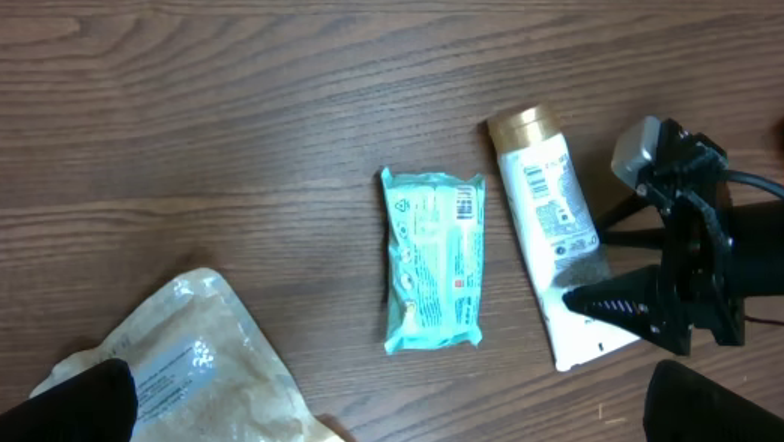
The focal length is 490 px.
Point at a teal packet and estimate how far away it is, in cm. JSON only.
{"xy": [434, 203], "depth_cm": 34.8}
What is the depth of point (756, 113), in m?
0.435
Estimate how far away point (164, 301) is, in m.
0.325
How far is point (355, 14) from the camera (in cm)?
35.8
